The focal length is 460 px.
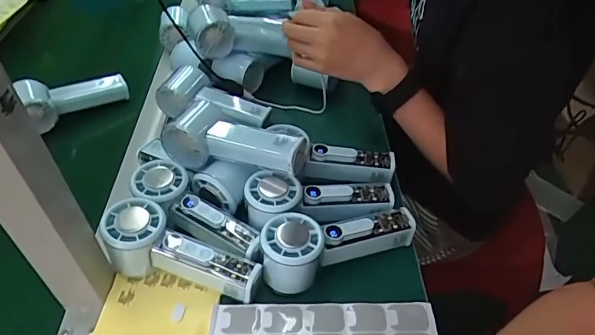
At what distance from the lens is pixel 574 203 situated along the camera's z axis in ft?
4.850

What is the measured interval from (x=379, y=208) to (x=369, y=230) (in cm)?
4.0

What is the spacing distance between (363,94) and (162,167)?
246mm

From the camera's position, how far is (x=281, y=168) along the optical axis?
1.498 feet

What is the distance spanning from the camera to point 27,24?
0.861m

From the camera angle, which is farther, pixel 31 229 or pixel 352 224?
pixel 352 224

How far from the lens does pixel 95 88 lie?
2.060 ft

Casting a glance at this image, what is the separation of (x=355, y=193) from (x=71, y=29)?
0.784m

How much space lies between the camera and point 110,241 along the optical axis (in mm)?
409

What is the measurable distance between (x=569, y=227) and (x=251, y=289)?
1.318 m

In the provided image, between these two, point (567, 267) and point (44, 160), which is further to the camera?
point (567, 267)

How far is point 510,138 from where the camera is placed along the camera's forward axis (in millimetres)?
633

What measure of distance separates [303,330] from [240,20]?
1.507 ft

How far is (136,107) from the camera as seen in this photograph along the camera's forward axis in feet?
2.217

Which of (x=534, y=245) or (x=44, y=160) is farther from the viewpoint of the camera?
(x=534, y=245)

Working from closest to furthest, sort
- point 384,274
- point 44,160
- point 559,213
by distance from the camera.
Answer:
point 44,160 < point 384,274 < point 559,213

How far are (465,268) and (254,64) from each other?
0.491m

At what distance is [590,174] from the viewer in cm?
149.0

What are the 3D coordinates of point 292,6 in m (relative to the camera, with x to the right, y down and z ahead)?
(-0.008, -0.256, 0.727)

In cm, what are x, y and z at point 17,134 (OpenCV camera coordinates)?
(-18.7, -2.2, 30.5)

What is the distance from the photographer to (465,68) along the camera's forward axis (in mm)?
515

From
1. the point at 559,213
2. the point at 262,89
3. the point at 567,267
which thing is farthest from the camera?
the point at 559,213

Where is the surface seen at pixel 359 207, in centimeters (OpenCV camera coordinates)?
(6.4, 4.1, 47.6)
